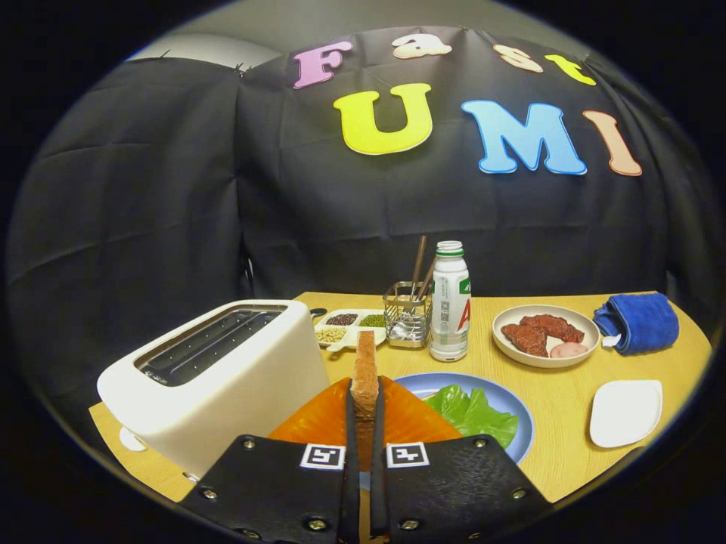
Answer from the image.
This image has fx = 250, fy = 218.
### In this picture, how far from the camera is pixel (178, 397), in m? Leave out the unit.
0.092

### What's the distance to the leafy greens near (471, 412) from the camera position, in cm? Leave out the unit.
21.0

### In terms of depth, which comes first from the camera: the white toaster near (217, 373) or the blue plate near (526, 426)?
white toaster

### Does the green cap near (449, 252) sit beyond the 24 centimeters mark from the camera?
Yes.

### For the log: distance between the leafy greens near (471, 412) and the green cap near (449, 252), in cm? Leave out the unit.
24.0

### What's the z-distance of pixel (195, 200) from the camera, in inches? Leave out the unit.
27.7

